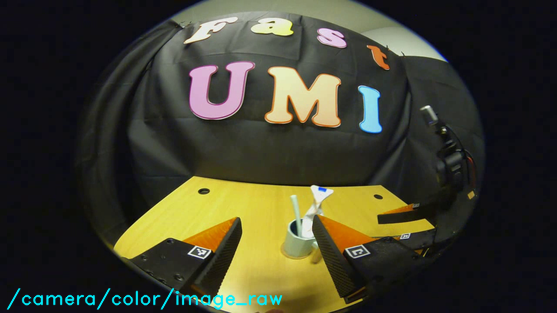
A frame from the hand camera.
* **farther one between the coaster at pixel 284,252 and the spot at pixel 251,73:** The spot at pixel 251,73.
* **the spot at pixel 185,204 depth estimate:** 395 millimeters.
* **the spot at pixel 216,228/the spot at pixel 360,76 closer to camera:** The spot at pixel 216,228.
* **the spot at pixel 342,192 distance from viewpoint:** 617 millimeters.
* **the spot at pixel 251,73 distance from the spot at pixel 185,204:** 635 millimeters.
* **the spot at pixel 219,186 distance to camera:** 578 millimeters.
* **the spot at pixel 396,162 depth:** 693 millimeters.
